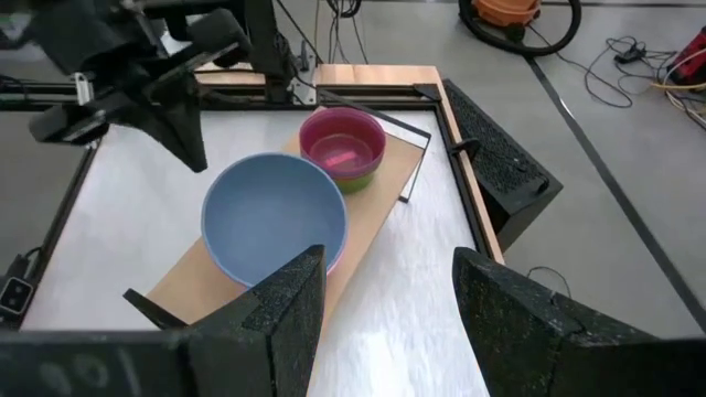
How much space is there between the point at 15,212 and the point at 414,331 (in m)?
1.861

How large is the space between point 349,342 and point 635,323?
165.9cm

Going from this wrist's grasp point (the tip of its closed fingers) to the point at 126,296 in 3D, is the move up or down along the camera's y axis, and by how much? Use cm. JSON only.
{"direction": "down", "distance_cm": 8.1}

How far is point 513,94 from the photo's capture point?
2603 millimetres

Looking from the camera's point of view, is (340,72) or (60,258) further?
(340,72)

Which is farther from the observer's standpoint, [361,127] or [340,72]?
[340,72]

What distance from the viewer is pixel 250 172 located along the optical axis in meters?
0.396

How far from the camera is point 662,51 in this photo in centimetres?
312.3

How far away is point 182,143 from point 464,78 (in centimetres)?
271.3

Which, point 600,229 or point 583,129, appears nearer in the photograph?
point 600,229

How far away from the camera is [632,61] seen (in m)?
2.962

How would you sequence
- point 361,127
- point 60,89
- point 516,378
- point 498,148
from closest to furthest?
point 516,378, point 361,127, point 60,89, point 498,148

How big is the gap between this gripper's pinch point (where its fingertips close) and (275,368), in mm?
54

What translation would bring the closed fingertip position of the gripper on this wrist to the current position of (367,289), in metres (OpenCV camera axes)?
(0.010, 0.136, 0.510)

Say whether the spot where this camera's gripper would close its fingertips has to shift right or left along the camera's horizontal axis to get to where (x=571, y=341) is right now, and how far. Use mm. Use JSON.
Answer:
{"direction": "right", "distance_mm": 24}

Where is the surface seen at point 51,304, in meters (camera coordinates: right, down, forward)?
(-0.461, 0.158, 0.535)

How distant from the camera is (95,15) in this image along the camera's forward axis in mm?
230

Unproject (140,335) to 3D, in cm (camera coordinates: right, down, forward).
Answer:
(-2.2, 1.4, 3.6)

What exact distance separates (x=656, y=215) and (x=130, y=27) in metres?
2.515

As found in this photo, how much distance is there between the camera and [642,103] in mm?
2622

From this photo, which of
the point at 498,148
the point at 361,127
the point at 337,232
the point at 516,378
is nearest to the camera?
the point at 516,378

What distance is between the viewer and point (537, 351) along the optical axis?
2.54 inches

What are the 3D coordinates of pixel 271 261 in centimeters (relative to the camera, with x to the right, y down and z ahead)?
(-9.1, 6.7, 38.8)

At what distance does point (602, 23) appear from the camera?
10.995ft

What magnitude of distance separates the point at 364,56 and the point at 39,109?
2.260m

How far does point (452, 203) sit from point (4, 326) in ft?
2.498

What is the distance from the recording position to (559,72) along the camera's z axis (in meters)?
2.827
